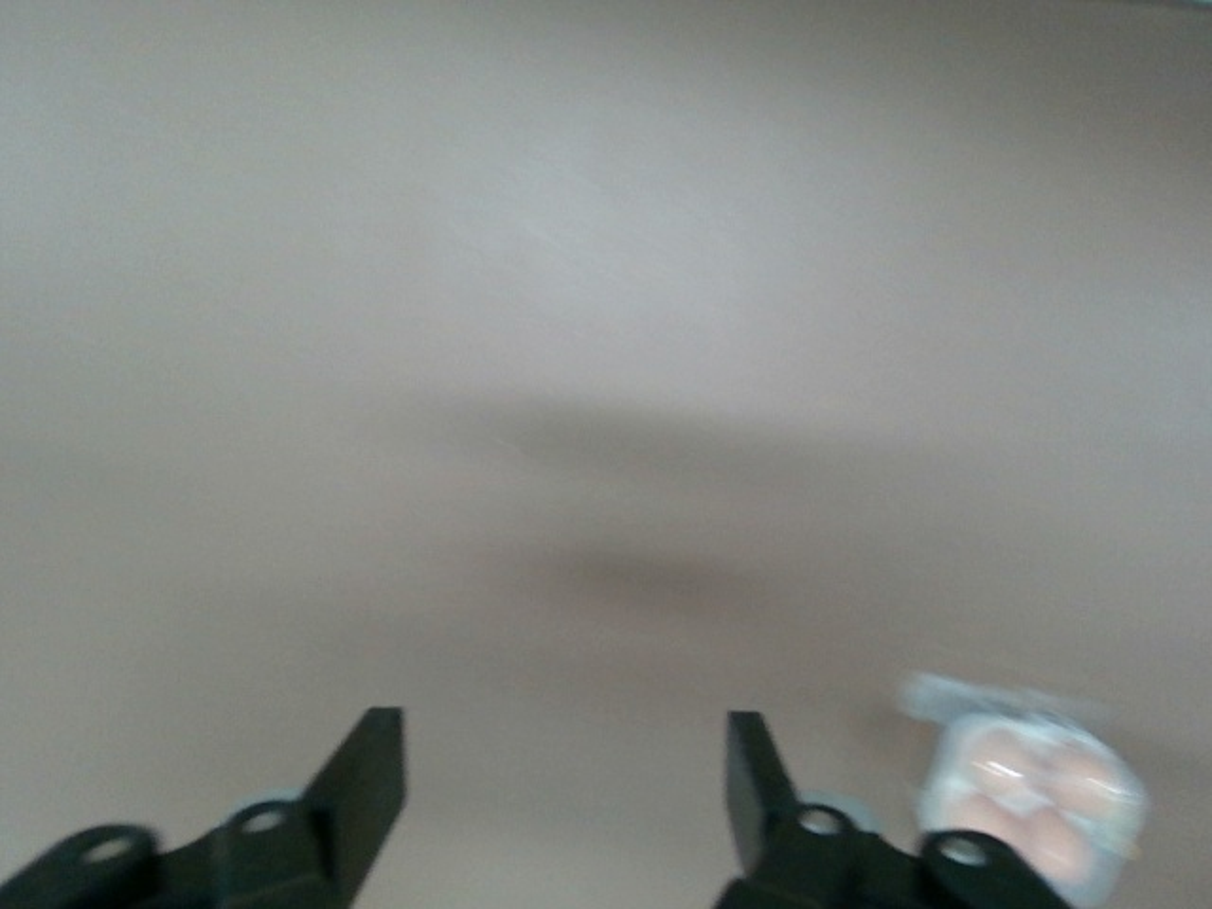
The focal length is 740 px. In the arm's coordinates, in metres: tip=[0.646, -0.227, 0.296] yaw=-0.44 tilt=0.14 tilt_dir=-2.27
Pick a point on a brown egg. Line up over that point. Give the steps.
Brown egg: at (998, 762)
Going straight down, the gripper lands at: (612, 454)
Error right in the image ~ 0.238 m
Error up in the image ~ -0.187 m
Image right, in the arm's axes = (cos(yaw), sin(yaw)) = (cos(-0.44), sin(-0.44)) = (0.905, -0.426)
Image up, in the arm's axes = (-sin(yaw), cos(yaw)) = (0.426, 0.905)
Move = error right * image right + error up * image up = 0.238 * (0.905, -0.426) + (-0.187) * (0.426, 0.905) = (0.136, -0.271) m
Target = tip + move = (0.646, -0.227) + (0.136, -0.271) = (0.782, -0.498) m
Length of the move = sqrt(0.136**2 + (-0.271)**2) = 0.303 m
Already lined up (within 0.02 m)? 0.303 >= 0.02, so no
